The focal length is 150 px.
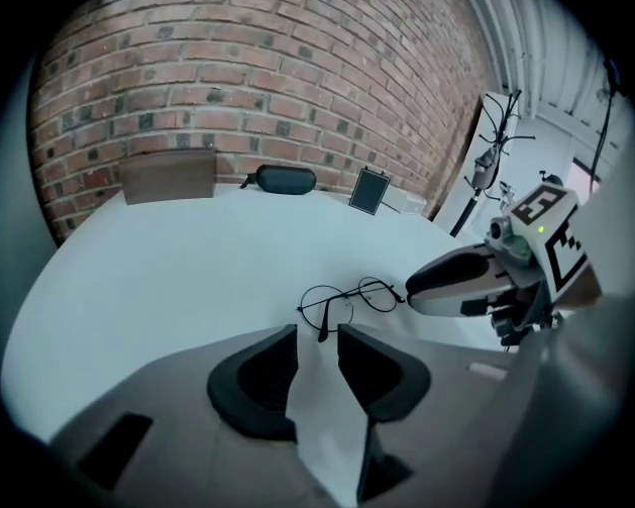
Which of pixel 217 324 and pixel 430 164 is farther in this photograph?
pixel 430 164

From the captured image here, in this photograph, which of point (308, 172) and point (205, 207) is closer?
point (205, 207)

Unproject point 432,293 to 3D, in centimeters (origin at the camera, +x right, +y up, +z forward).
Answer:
(11.1, -3.9, 12.4)

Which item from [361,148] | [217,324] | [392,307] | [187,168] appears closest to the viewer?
[217,324]

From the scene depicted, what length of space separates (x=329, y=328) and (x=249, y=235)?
168 mm

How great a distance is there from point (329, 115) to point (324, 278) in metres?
0.485

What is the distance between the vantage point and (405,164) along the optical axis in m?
0.636

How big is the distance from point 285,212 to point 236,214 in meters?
0.095

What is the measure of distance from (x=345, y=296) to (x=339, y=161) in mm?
493

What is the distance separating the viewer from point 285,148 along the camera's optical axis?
15.10 inches

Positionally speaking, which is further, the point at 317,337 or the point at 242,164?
the point at 242,164

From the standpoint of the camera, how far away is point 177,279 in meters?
0.126

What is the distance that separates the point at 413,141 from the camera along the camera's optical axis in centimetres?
56.3

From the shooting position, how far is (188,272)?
0.137 m

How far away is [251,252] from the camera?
189 mm

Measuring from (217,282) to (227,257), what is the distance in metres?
0.040

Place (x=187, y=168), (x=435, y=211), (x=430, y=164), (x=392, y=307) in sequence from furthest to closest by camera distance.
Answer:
(x=435, y=211), (x=430, y=164), (x=187, y=168), (x=392, y=307)

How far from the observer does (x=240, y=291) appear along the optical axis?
0.143 meters

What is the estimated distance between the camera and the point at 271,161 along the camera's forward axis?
0.388 m

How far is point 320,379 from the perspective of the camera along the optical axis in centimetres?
10.1

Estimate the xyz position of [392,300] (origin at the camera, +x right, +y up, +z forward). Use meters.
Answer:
(0.100, -0.063, 0.188)

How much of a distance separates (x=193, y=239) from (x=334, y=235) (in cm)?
22.7

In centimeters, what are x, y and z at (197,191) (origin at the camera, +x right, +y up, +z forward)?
(-24.4, 12.6, 24.9)
